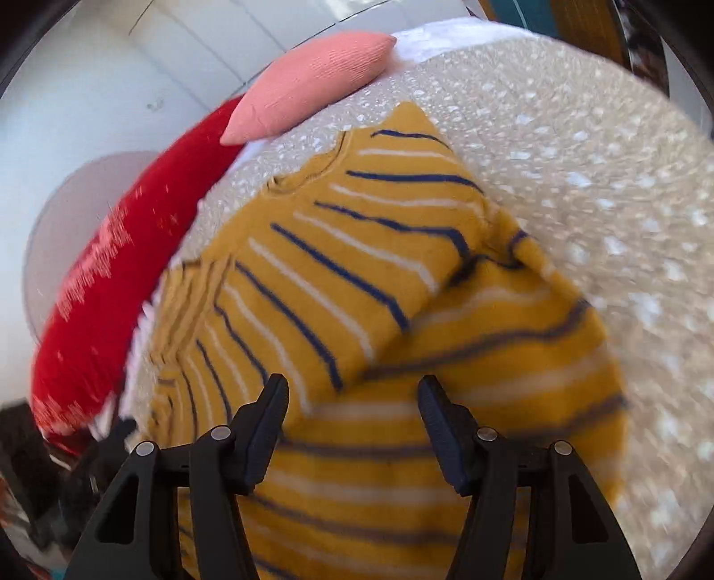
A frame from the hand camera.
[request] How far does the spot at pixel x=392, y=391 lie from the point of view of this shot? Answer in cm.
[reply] 11.5 cm
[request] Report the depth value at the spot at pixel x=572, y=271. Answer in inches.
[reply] 3.5 in
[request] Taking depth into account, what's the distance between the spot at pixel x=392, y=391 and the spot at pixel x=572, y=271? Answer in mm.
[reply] 97 mm
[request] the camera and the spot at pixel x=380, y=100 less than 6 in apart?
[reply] No
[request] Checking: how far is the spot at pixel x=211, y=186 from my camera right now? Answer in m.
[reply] 0.646 m
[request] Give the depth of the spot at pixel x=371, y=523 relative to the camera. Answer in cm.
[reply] 8.8 cm
